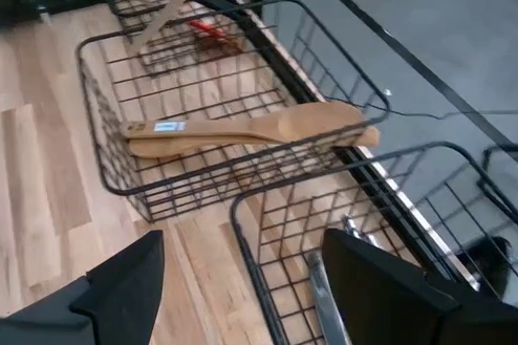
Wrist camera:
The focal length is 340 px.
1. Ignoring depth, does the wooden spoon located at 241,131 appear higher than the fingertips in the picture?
Yes.
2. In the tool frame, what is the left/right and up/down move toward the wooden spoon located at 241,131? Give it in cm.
You'd move 1.8 cm to the right and 2.7 cm down.
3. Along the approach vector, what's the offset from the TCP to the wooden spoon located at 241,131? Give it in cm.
29.5 cm from the fingertips.
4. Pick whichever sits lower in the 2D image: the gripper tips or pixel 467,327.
Pixel 467,327 is lower in the 2D image.
